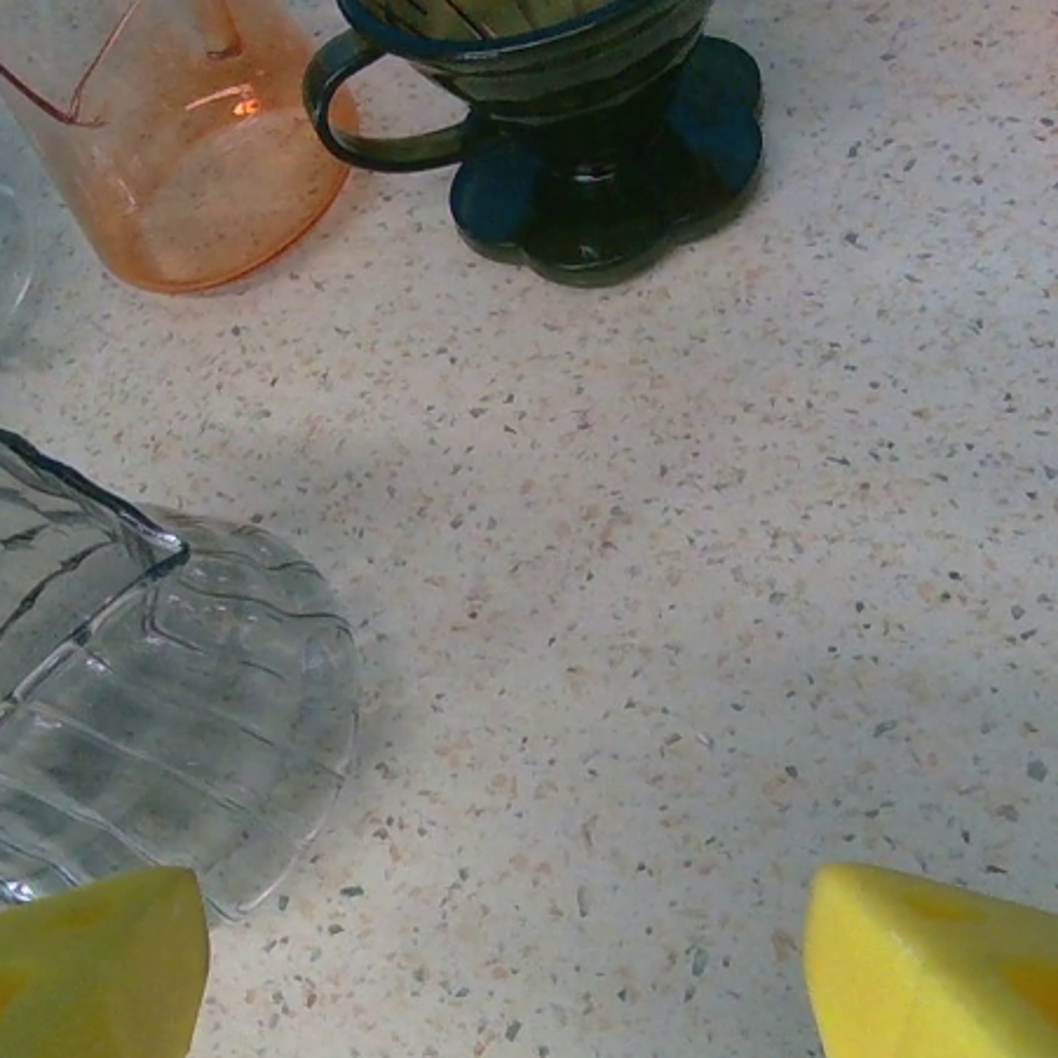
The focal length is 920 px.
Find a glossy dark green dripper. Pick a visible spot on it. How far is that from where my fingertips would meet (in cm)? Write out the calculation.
Where the fingertips would meet: at (502, 913), depth ~ 9.3 cm
Glossy dark green dripper: at (608, 139), depth ~ 24.2 cm
Ahead = object depth - fingertip depth = 24.2 - 9.3 = 14.9 cm
Right of the fingertips ~ 3.0 cm
Down from the fingertips ~ -14.9 cm
Distance = sqrt(ahead**2 + right**2 + down**2) = sqrt(14.9**2 + 3.0**2 + (-14.9)**2) = 21.3 cm
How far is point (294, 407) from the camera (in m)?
0.281
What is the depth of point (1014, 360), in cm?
21.7
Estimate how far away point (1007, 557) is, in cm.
20.0
